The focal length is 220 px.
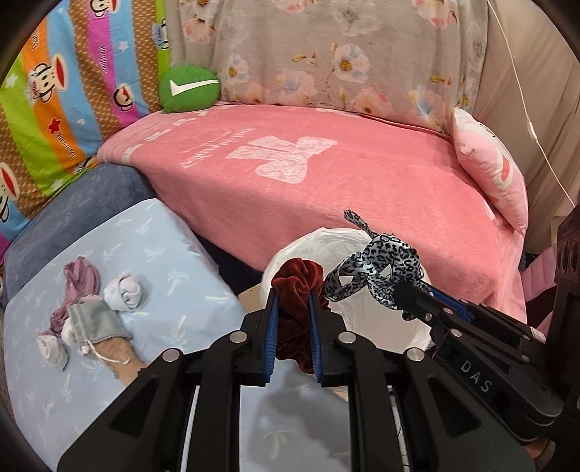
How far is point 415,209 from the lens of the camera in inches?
14.96

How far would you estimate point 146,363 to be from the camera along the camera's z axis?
0.667ft

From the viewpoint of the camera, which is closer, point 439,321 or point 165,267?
point 439,321

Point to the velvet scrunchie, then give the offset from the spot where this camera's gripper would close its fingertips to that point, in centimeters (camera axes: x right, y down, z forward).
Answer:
[297, 287], offset (0.1, -1.1, -2.3)

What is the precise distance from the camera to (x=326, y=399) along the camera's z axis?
19.8 cm

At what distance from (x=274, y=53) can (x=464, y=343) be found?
108.9 cm

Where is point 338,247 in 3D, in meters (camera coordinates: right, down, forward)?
(0.075, 0.017, 0.385)

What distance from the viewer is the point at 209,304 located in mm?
278

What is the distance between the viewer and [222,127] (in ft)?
2.230

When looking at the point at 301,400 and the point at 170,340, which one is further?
the point at 170,340

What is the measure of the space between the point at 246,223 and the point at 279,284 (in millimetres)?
386

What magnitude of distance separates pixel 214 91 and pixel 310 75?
0.541 metres

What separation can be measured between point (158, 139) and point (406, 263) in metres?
0.832

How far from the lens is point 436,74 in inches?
21.13

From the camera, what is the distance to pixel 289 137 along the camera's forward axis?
1.957 ft

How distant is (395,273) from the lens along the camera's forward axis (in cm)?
14.2

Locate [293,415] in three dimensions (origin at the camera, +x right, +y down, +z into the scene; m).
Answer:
(-0.002, 0.189, 0.183)

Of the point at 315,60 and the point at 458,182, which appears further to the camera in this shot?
the point at 315,60
